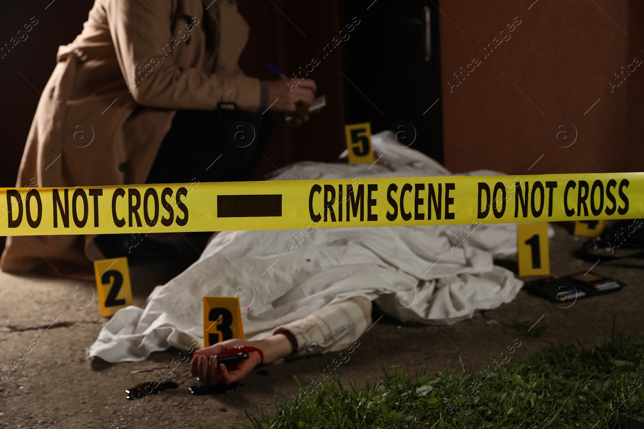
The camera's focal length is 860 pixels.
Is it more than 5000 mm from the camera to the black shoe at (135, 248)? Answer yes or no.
No
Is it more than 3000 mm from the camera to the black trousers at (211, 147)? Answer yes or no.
No
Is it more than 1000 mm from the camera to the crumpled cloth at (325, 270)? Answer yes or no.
Yes
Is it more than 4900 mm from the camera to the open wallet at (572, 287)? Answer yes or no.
No
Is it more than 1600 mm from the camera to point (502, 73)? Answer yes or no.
Yes
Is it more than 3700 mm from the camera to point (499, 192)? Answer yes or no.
No
